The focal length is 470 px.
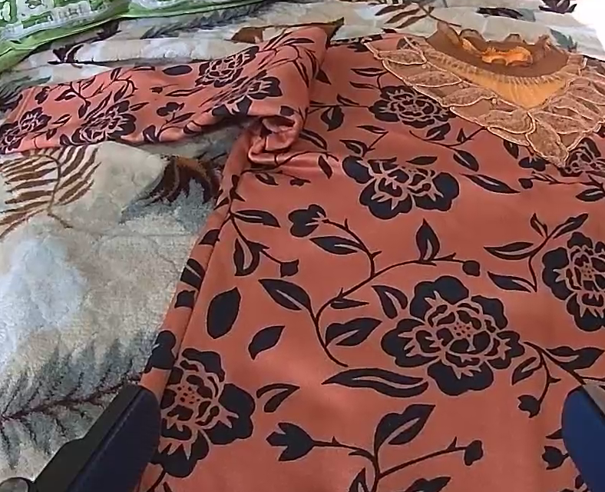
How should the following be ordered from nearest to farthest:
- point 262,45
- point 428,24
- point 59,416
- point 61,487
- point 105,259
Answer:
point 61,487
point 59,416
point 105,259
point 262,45
point 428,24

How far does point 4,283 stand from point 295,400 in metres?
0.230

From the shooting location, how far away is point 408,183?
0.306m

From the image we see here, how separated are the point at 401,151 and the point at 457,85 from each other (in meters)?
0.122

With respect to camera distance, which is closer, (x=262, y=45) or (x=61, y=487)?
(x=61, y=487)

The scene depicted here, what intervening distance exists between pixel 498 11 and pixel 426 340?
0.529 m

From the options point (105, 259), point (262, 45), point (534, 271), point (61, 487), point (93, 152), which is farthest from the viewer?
point (262, 45)

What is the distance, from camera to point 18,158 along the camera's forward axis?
0.418 metres

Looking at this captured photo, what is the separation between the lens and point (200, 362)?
0.247m

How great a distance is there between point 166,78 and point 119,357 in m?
0.312

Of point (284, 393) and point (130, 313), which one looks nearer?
point (284, 393)

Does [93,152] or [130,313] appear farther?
[93,152]

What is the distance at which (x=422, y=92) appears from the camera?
416 mm

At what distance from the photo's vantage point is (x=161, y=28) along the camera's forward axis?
1.821 feet

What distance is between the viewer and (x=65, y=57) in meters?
0.533

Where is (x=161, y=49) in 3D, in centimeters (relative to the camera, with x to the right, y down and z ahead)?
(-16.7, -22.4, 49.4)

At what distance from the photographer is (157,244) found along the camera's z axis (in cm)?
31.1

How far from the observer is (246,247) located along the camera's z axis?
0.297 meters

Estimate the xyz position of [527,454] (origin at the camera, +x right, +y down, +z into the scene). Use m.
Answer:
(0.107, 0.102, 0.193)

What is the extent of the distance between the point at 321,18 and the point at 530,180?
376 millimetres

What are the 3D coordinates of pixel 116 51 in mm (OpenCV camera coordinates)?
(-234, -235, 512)

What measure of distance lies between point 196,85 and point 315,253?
10.07 inches

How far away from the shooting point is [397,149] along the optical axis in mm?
363
